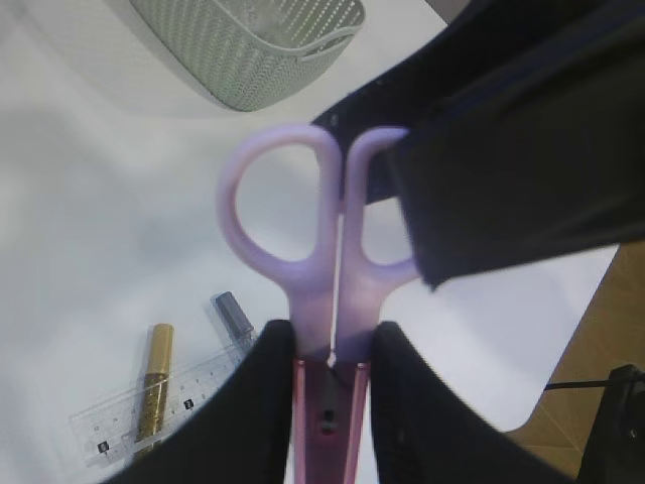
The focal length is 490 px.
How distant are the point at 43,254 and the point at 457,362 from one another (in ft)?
1.06

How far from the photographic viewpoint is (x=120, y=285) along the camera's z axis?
0.33m

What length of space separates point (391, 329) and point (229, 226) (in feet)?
0.14

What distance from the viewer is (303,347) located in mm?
112

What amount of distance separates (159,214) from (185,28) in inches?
6.03

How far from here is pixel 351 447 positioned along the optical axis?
0.12 metres

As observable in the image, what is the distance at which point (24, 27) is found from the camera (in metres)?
0.39

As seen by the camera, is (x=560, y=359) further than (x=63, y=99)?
Yes

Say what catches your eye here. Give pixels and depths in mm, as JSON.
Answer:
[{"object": "scissors", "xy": [328, 333], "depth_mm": 111}]

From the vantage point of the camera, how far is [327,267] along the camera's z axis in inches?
4.24

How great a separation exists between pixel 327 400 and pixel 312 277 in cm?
3.0

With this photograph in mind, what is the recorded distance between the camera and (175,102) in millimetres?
420

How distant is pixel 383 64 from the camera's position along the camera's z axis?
58.7 cm

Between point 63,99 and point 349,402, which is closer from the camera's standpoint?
point 349,402

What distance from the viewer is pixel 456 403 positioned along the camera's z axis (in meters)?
0.08

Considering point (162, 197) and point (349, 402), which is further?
point (162, 197)

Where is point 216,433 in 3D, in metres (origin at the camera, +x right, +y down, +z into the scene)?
(-0.016, 0.031, 0.074)

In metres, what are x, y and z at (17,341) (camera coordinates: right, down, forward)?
(-0.173, 0.065, 0.284)
